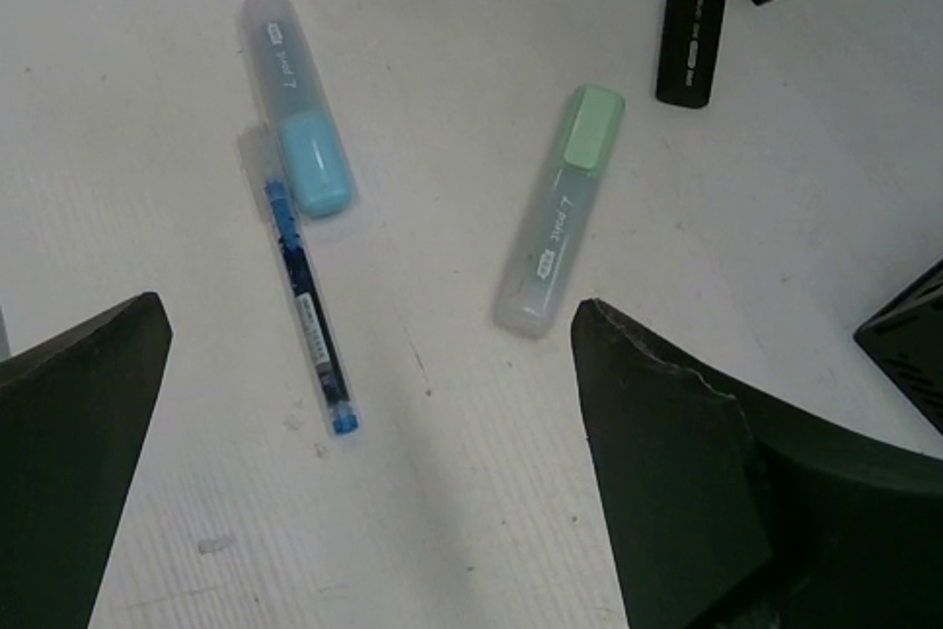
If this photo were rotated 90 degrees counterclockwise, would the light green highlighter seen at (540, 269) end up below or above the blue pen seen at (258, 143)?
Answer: above
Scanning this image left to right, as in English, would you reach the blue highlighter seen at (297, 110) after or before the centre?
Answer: before
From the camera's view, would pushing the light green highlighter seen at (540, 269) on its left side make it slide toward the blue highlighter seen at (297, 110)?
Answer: no
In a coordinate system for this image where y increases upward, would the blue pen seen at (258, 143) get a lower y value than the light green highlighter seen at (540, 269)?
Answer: no
